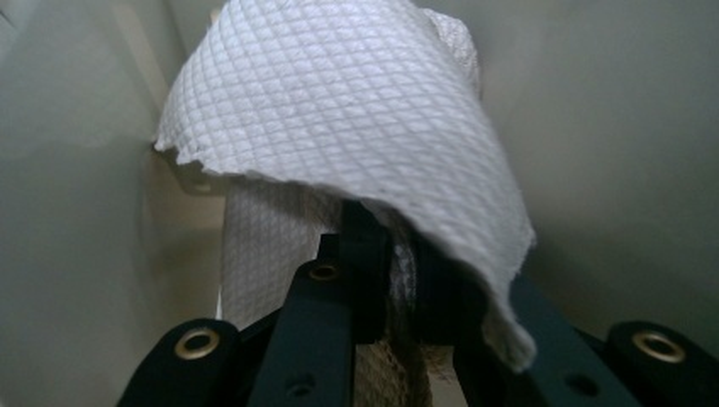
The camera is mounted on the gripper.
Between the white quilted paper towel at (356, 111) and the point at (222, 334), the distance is 2.0 inches.
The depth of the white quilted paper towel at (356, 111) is 3.1 inches.
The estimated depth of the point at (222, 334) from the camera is 2.4 inches.
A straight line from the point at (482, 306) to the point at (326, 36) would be 2.6 inches long.
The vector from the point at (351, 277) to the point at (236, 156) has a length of 1.4 inches.
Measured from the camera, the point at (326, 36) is 3.3 inches away.
